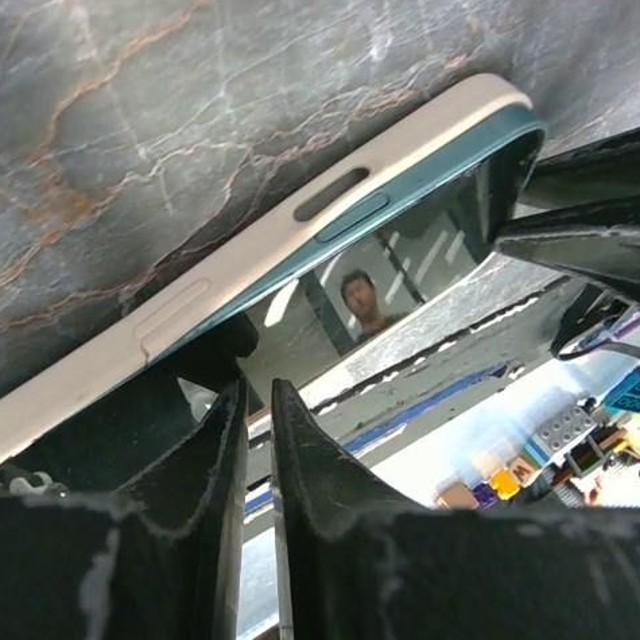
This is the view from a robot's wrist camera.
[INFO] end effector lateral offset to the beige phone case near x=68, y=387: Left 38 mm
